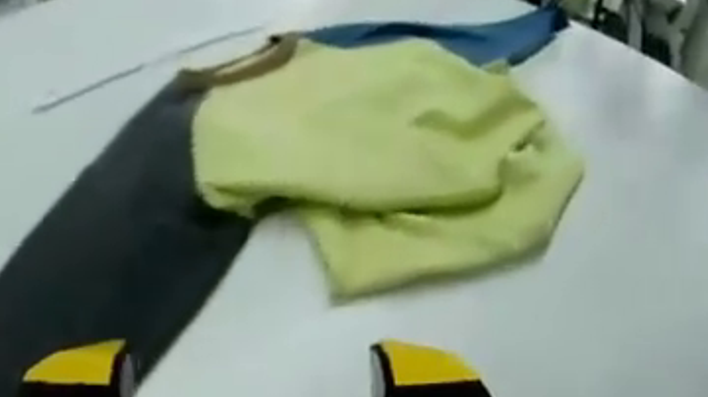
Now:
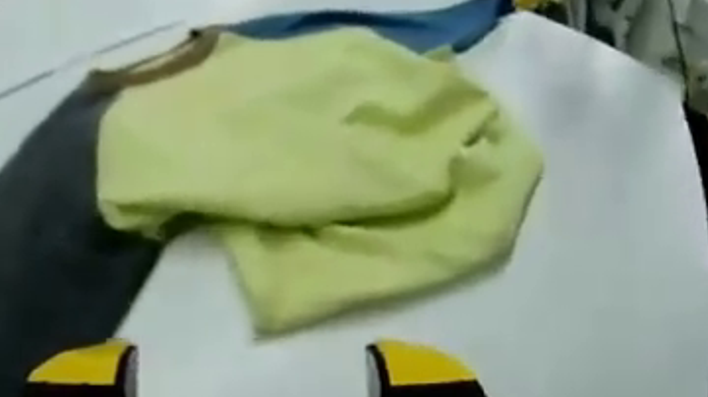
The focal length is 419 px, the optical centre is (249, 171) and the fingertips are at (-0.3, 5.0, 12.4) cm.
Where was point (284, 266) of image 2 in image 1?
[357, 245]
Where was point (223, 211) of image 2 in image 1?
[306, 196]
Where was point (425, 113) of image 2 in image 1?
[482, 120]
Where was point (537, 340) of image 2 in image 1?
[565, 323]
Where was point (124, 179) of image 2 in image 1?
[220, 166]
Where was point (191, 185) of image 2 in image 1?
[279, 173]
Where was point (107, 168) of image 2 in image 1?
[203, 155]
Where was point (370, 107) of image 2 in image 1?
[434, 112]
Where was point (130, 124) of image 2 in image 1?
[221, 119]
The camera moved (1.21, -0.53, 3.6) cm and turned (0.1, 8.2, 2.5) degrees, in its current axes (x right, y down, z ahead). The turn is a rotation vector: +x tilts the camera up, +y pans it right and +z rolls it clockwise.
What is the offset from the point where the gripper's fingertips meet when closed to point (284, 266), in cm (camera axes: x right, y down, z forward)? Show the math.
Match in image 1: (357, 245)
Lens distortion: small
Corrected for the turn = (357, 245) rotated by (-0.1, -8.2, -2.5) degrees = (298, 240)
Disparity in y = 240 − 266 = -26 px
Pixels from centre = 240 − 171 = 69 px
Depth = (focal length × move down − pixels from centre × move ahead) / disparity = (419 × (-0.53) − 69 × 3.6) / (-26) = (-222.07 − 248.4) / (-26) = -470.47 / (-26) = 18.1 cm
Right of the camera = (x − centre x) × depth / focal length = (284 − 249) × 18.1 / 419 = 1.5 cm
Down from the camera = (y − centre y) × depth / focal length = (266 − 171) × 18.1 / 419 = 4.1 cm
Offset = (right, down, depth) − fingertips = (1.5, 4.1, 18.1) − (-0.3, 5.0, 12.4) = (1.8, -0.9, 5.7) cm
Would the fingertips close on that exact spot? no
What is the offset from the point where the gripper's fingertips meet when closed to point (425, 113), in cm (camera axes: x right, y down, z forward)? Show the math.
Match in image 1: (482, 120)
Lens distortion: too large to triangulate
Depth by eye ≈ 25.4 cm
Right of the camera ≈ 11.5 cm
Down from the camera ≈ -3.8 cm
Offset = (right, down, depth) − fingertips = (11.5, -3.8, 25.4) − (-0.3, 5.0, 12.4) = (11.8, -8.8, 13.0) cm
Would the fingertips close on that exact spot? no
